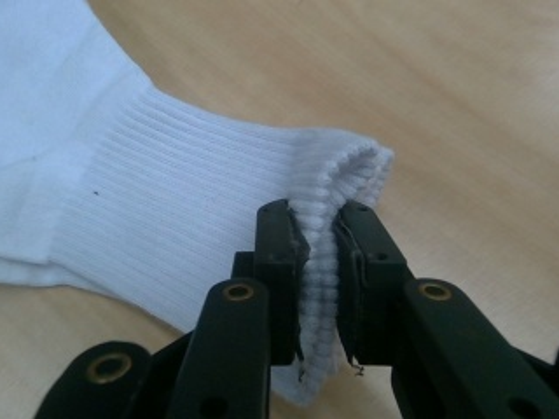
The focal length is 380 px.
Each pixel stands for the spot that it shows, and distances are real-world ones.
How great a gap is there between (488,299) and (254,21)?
149mm

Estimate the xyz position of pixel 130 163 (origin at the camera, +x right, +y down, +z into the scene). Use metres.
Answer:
(-0.059, -0.018, 0.149)

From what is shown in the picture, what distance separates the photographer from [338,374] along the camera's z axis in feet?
0.34

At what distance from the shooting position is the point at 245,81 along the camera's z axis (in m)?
0.16

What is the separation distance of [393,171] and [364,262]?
2.95 inches

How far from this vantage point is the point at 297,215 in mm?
102

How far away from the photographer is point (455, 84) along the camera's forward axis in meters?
0.15

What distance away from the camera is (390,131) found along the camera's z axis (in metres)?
0.15

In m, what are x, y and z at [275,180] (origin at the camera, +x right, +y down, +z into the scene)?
(-0.001, -0.010, 0.129)

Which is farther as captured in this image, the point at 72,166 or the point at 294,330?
the point at 72,166

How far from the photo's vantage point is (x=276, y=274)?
0.248ft

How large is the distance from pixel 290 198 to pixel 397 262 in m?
0.04

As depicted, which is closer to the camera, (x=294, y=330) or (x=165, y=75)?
(x=294, y=330)

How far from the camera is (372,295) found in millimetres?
75

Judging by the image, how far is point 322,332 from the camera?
9.3cm

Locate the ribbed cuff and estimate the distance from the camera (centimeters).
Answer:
(329, 175), 10.6 centimeters

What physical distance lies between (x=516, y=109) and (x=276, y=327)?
0.439 feet

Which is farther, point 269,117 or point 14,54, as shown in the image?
point 14,54
